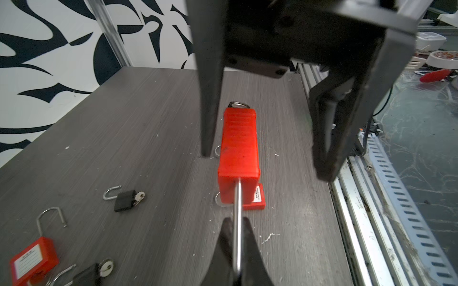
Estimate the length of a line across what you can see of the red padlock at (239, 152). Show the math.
Actual size ≈ 1.9 cm
Edges: (220, 152), (258, 153)
Apparent size = √((258 − 220)² + (153 − 152)²) = 38 px
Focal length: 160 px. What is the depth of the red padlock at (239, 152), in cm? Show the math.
Depth = focal length × actual size / apparent size = 160 × 1.9 / 38 = 8.0 cm
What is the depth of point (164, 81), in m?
0.582
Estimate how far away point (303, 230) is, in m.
0.264
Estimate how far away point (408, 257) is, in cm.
23.3
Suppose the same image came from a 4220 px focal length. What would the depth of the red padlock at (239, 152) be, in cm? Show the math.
Depth = focal length × actual size / apparent size = 4220 × 1.9 / 38 = 211.0 cm
